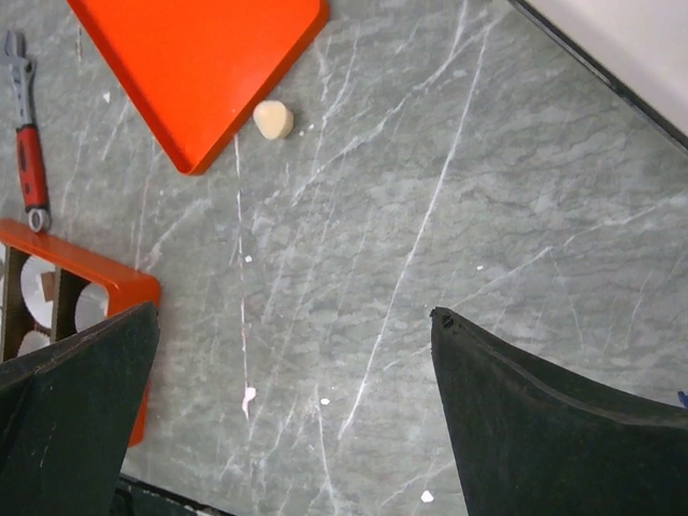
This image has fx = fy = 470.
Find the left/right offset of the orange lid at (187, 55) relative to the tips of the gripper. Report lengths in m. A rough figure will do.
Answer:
0.11 m left
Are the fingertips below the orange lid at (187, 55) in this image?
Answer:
yes
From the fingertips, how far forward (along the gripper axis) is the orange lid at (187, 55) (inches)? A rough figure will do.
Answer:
approximately 14 in
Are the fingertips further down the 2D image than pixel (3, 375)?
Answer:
no
